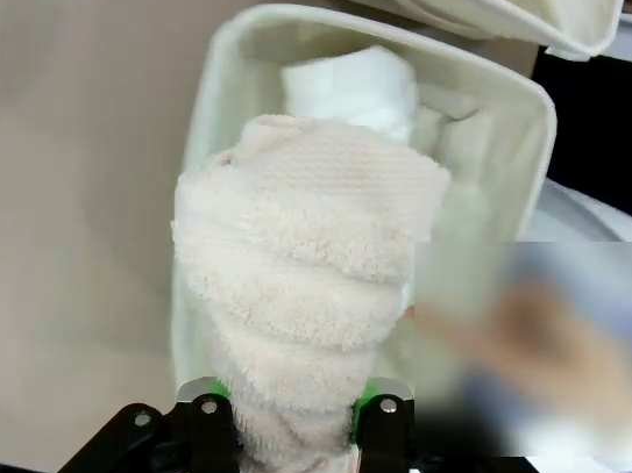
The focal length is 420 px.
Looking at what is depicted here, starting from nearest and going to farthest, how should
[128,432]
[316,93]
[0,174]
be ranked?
[128,432], [316,93], [0,174]

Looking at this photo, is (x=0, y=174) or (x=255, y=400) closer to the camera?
(x=255, y=400)

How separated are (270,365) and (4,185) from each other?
309 mm

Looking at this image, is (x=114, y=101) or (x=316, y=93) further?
(x=114, y=101)

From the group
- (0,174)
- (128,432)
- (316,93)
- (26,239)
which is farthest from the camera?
(26,239)

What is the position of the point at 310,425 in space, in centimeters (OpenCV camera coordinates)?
(-0.1, 5.5, 11.5)

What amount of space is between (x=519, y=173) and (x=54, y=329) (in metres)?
0.43

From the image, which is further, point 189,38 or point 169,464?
point 189,38

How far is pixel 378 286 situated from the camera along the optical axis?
0.371 ft

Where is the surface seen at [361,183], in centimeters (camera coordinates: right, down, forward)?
(1.2, -1.4, 11.2)

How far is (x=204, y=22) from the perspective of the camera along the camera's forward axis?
0.28 metres

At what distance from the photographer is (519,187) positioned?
27.8cm

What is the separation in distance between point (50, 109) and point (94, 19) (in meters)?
0.08

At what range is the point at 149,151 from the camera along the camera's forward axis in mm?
305

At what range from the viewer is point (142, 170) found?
12.21 inches

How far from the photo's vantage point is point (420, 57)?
0.759 ft

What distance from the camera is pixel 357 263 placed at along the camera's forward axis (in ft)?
0.36

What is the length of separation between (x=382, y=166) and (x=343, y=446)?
0.281 feet

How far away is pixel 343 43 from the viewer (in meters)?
0.23

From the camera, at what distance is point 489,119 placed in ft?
1.02

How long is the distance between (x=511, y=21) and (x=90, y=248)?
354mm

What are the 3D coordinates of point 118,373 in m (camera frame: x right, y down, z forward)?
(-0.202, 0.140, 0.384)

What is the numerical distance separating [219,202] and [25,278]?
0.32m
